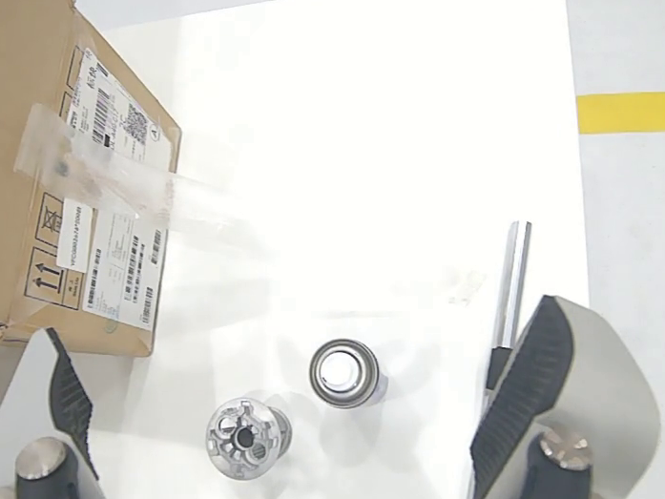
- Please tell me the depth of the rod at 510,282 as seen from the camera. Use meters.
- 0.362 meters.
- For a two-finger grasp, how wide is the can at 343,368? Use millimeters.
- I'd say 42 millimeters.
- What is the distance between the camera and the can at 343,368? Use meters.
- That's 0.278 meters.
